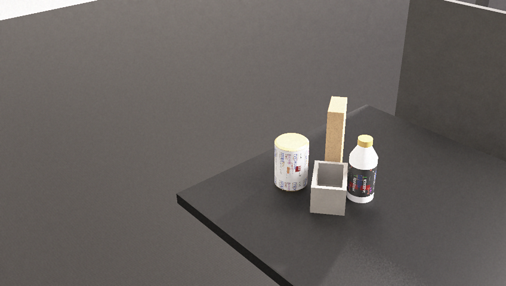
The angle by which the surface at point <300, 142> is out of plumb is 90 degrees.
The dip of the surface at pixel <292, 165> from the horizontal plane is 90 degrees.
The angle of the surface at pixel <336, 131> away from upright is 0 degrees.
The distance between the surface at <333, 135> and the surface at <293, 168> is 110 mm.
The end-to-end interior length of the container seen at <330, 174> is 86 mm.
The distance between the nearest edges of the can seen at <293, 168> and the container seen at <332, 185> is 14 mm.
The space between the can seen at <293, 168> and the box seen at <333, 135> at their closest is 35 mm.
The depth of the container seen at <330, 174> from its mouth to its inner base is 55 mm.
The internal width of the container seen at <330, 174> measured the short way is 54 mm.
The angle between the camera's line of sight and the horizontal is 30 degrees.
